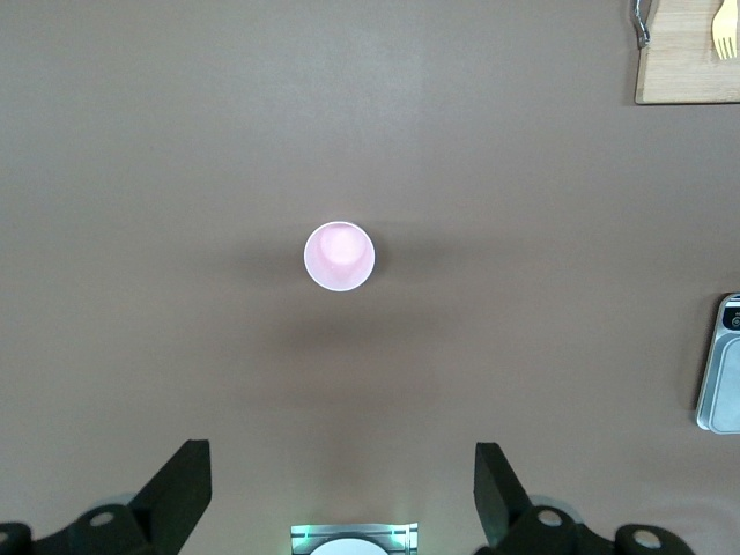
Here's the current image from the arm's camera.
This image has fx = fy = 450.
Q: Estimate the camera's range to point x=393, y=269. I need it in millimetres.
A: I'd say 571 mm.
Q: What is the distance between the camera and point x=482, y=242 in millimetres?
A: Roughly 564 mm.
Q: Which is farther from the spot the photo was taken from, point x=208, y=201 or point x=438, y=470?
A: That's point x=438, y=470.
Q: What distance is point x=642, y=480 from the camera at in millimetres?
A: It's roughly 675 mm from the lens.
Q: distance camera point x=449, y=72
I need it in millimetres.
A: 506 mm.
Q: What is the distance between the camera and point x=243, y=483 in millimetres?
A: Its depth is about 655 mm.
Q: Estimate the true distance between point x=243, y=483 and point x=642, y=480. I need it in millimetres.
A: I get 600 mm.
